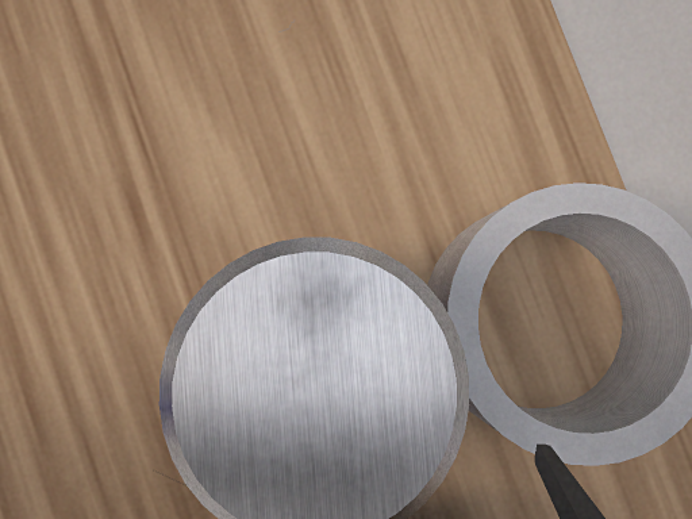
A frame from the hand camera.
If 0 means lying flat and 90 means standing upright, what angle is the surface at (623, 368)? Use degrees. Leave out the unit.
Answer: 90
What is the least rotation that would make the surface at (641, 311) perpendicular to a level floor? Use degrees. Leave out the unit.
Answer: 0
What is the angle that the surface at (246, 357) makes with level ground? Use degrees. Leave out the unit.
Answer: 0
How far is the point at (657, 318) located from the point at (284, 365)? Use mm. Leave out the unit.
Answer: 162
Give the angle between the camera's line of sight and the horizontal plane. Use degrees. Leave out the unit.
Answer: 85
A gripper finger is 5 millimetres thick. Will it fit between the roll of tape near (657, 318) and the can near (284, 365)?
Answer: Yes
